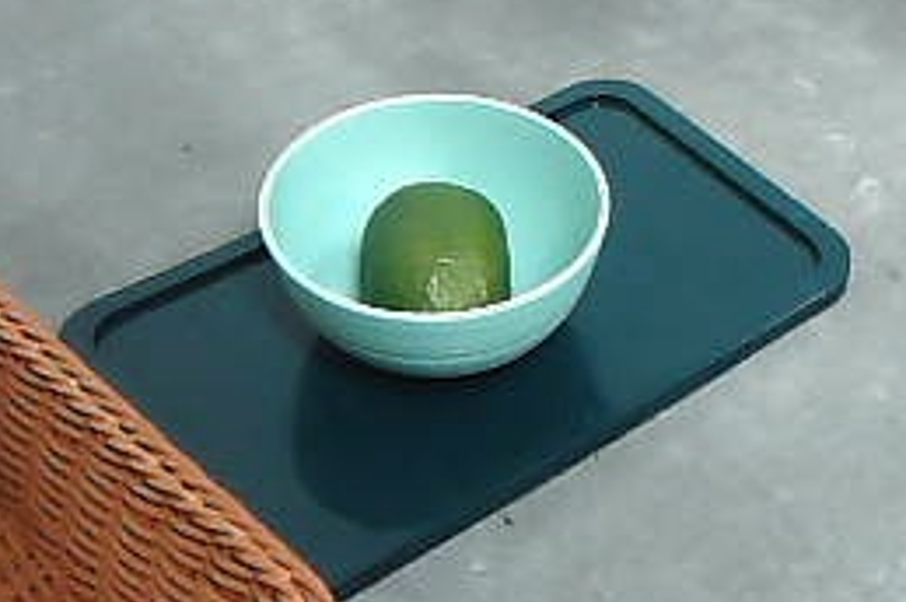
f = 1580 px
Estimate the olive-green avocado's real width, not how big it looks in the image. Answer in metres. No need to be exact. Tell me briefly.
Something like 0.05m.
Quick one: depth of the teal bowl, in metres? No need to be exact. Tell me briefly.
Close to 0.58m.
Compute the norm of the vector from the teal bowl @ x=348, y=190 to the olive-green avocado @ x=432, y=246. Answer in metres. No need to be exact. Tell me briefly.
Best guess: 0.05m.
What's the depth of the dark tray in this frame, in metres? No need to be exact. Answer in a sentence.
I'd estimate 0.61m.
